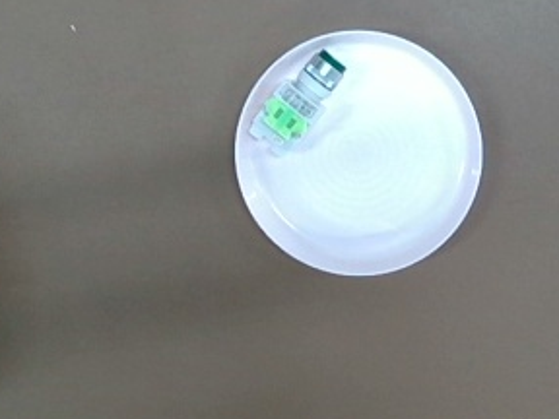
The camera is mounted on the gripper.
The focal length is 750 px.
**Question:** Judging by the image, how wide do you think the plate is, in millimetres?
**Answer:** 186

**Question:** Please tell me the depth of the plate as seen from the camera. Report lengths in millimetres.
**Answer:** 578

